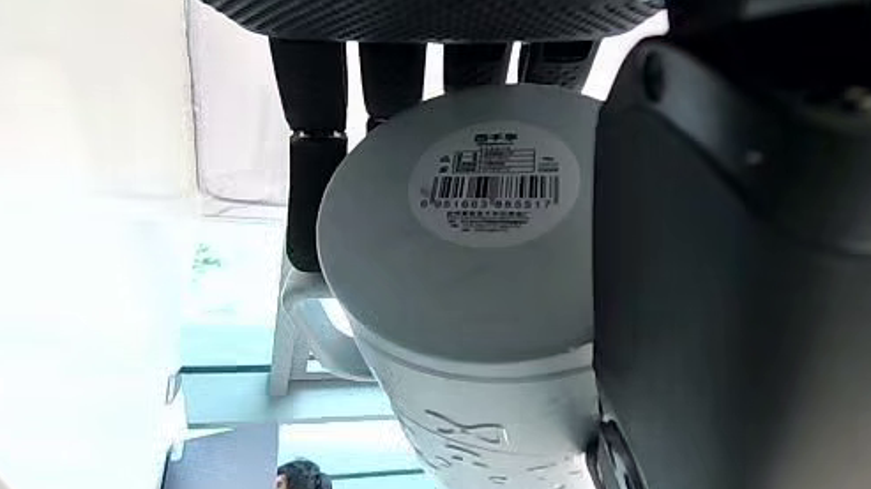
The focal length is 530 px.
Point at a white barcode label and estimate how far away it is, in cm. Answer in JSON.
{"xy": [495, 186], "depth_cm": 9.2}
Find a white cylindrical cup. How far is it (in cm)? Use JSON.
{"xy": [454, 218], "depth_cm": 9.0}
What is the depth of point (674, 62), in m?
0.046
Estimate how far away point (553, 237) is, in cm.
8.2
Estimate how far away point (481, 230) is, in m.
0.087
